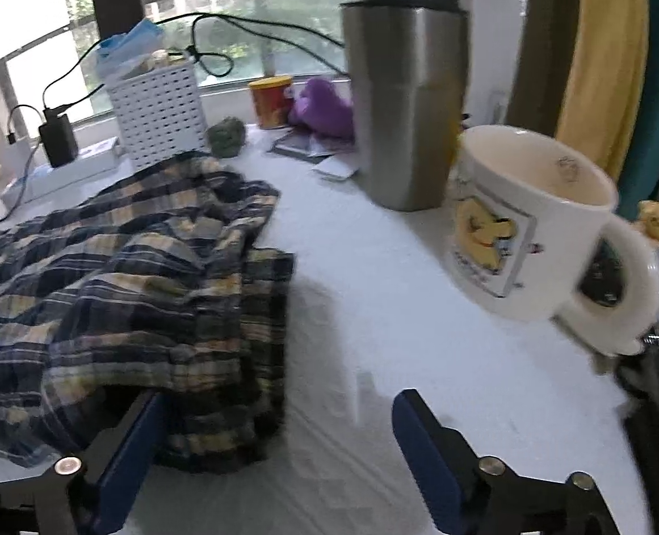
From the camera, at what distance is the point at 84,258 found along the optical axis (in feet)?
0.59

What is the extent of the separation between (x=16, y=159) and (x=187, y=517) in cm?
51.9

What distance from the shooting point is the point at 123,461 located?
66 millimetres

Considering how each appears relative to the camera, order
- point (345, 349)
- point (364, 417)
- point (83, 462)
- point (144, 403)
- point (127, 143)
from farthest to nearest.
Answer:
1. point (127, 143)
2. point (345, 349)
3. point (364, 417)
4. point (144, 403)
5. point (83, 462)

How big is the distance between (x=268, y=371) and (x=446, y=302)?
10.7cm

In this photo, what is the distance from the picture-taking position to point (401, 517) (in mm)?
107

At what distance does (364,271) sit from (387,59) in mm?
134

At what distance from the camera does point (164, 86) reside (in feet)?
0.97

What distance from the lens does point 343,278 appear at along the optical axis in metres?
0.21

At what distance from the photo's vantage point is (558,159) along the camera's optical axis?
18.5cm

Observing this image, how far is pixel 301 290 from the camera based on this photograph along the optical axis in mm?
199

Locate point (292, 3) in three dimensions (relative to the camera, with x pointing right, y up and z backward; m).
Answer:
(-0.140, 1.491, -1.544)

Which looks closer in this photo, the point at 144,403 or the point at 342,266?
the point at 144,403

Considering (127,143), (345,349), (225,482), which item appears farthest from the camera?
(127,143)

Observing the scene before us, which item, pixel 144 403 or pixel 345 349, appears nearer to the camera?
pixel 144 403

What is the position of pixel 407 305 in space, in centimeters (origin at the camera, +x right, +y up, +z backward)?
(4.4, -2.0, -19.0)

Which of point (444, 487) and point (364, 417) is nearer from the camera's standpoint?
point (444, 487)

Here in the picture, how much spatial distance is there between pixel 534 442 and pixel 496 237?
0.10 meters

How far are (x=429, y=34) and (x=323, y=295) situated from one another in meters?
0.17

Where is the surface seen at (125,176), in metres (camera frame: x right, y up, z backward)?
(-0.234, 0.114, -0.351)

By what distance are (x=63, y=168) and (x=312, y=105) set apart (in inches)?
12.86

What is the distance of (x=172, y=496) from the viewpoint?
0.360 feet

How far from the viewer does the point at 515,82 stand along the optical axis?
1.403 feet
